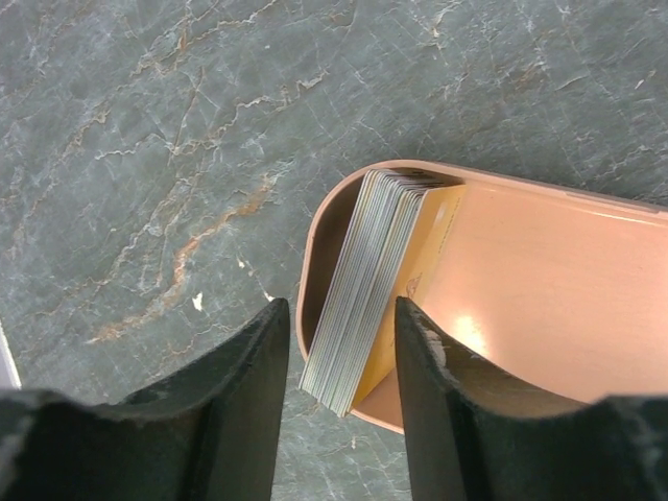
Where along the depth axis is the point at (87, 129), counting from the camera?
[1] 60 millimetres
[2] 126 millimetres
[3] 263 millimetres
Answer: 3
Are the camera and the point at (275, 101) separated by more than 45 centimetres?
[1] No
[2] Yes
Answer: 1
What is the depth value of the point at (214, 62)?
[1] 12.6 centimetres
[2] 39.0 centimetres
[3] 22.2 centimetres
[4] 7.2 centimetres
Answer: 3
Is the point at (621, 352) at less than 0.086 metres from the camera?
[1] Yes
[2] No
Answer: 2
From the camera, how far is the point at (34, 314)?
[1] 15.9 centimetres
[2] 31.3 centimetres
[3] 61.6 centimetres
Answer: 2
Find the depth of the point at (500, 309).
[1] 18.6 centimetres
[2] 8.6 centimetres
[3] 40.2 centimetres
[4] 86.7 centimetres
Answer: 1
